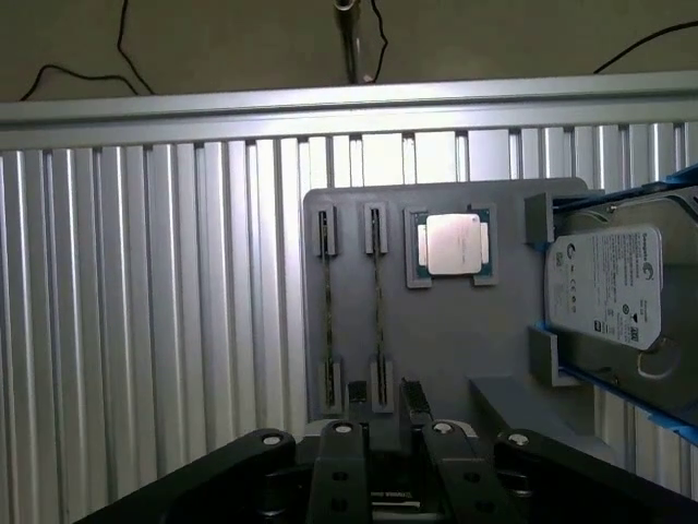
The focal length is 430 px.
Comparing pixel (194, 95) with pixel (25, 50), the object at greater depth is pixel (25, 50).
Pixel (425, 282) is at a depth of 30.3 cm.
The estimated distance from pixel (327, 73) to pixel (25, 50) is 87.3 cm.
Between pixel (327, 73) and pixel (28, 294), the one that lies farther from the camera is pixel (327, 73).
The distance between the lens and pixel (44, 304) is 33.1 cm.
